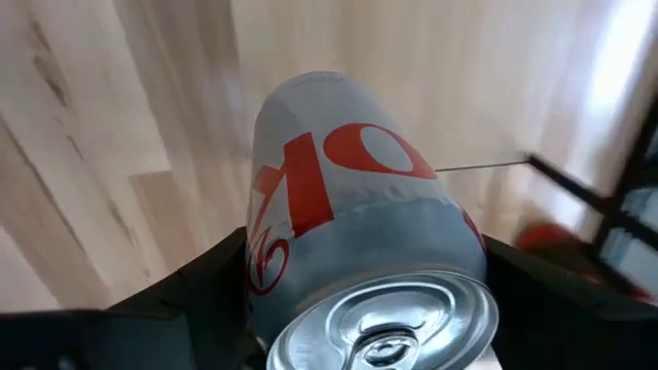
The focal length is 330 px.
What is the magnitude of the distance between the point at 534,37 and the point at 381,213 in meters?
0.20

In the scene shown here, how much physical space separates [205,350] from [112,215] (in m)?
0.24

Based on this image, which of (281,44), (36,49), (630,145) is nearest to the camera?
(281,44)

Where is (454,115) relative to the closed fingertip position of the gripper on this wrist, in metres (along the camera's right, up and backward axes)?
(0.067, 0.064, -0.108)

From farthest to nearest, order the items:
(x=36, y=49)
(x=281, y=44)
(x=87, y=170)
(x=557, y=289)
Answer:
(x=87, y=170), (x=36, y=49), (x=281, y=44), (x=557, y=289)

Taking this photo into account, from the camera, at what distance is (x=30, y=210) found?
0.809ft

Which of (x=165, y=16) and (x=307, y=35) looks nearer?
(x=307, y=35)

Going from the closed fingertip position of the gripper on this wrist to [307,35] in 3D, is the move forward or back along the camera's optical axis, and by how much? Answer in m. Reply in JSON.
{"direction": "forward", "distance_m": 0.069}

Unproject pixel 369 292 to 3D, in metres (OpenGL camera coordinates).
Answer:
(0.007, -0.022, -0.069)

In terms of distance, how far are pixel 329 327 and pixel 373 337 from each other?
0.040 feet

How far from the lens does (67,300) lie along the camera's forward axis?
0.960 ft

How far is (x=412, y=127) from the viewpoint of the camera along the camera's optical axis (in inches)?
8.52

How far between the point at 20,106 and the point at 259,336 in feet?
0.81

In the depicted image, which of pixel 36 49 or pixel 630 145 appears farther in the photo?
pixel 630 145

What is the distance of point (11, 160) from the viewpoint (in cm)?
22.7

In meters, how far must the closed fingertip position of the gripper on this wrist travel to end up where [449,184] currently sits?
0.21

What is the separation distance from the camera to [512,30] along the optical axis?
0.20 m

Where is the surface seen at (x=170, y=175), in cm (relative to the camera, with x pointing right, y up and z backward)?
(-12.6, 0.7, -25.2)

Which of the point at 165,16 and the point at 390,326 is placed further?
the point at 165,16

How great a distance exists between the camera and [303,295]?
0.219 ft

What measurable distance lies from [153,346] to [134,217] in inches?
9.87

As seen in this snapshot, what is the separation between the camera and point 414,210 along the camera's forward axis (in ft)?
0.24

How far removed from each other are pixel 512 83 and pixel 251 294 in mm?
211

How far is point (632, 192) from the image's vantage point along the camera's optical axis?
12.54 inches

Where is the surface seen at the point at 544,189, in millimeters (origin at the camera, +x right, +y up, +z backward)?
(204, -5, -323)

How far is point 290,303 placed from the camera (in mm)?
67

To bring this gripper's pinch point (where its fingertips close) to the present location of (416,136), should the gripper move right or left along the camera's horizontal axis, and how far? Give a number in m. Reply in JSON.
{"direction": "right", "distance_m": 0.043}
